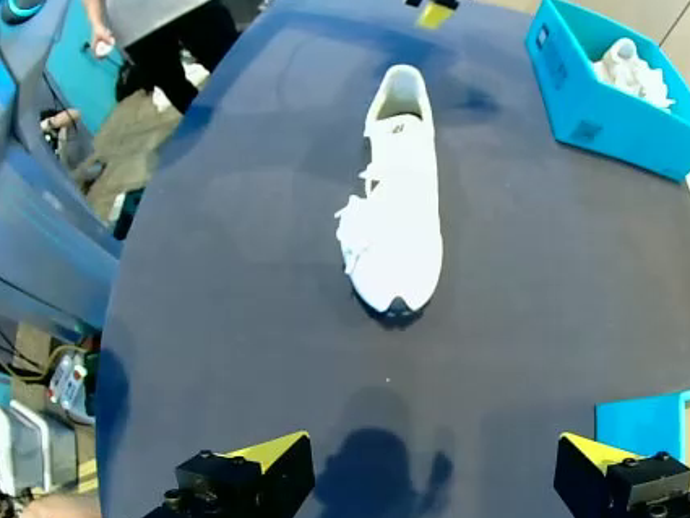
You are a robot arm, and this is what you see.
The camera is separated from the spot at pixel 534,80 by 20.8 inches.
From the viewpoint of this photo, the spot at pixel 314,208 is 16.8 inches away.
As for the spot at pixel 642,372 and the spot at pixel 195,211, the farther away is the spot at pixel 195,211.
The spot at pixel 556,200 is at a depth of 15.9 inches.
